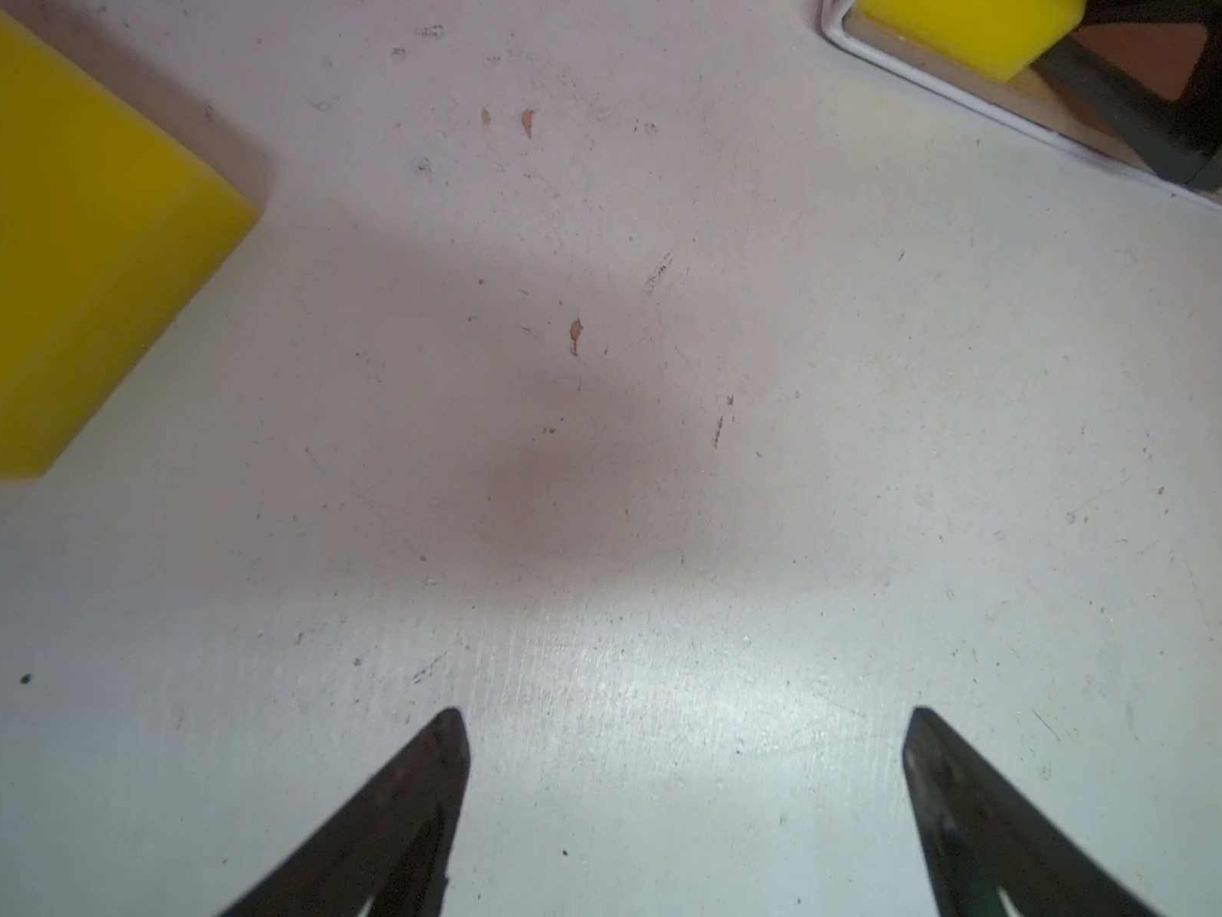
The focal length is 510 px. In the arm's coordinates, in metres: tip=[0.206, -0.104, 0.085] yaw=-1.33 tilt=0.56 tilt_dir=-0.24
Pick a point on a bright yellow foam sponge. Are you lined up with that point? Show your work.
Bright yellow foam sponge: pixel (96, 224)
Where the gripper would land: (613, 623)
Offset right in the picture ≈ -0.119 m
Offset up in the picture ≈ 0.099 m
Picture right, in the arm's axes = (cos(yaw), sin(yaw)) = (cos(-1.33), sin(-1.33)) = (0.238, -0.971)
Picture up, in the arm's axes = (-sin(yaw), cos(yaw)) = (0.971, 0.238)
Move = offset right * picture right + offset up * picture up = -0.119 * (0.238, -0.971) + 0.099 * (0.971, 0.238) = (0.068, 0.139) m
Target = tip + move = (0.206, -0.104) + (0.068, 0.139) = (0.274, 0.035) m
Distance to move = sqrt(0.068^2 + 0.139^2) = 0.155 m
Lined up (within 0.02 m)? 0.155 >= 0.02, so no
